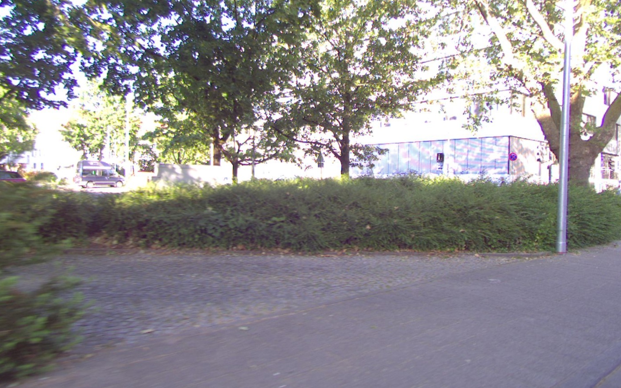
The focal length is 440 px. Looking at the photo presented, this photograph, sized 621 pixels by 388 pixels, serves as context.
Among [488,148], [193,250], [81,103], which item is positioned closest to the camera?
[193,250]

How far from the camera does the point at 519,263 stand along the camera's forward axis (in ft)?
27.1

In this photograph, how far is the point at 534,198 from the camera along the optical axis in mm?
10820

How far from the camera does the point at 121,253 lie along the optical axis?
8039mm

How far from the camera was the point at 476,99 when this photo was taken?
2089 centimetres

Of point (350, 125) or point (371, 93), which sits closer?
point (350, 125)

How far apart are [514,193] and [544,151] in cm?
1098

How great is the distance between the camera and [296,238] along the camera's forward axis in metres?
8.64

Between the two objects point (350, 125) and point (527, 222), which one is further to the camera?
point (350, 125)

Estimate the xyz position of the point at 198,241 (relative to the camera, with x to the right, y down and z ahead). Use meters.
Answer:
(-2.18, 0.89, 8.53)

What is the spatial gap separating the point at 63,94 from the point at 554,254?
1552 cm

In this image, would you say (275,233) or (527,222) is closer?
(275,233)

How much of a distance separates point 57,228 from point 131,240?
1.41 metres

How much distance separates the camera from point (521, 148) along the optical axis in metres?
38.5

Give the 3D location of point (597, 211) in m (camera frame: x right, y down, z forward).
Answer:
(6.95, 0.41, 11.18)

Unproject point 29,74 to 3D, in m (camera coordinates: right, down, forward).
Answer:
(-6.68, -2.73, 10.11)

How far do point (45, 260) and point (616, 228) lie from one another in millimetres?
13020

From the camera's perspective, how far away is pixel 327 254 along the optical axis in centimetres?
862

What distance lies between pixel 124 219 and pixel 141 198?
0.58 metres

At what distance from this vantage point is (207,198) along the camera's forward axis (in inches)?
375

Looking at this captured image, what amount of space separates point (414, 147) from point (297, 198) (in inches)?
1438

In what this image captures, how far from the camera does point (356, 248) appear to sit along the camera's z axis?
8966 mm

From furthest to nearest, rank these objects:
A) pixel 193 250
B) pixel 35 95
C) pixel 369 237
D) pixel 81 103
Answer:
pixel 81 103 > pixel 35 95 > pixel 369 237 > pixel 193 250
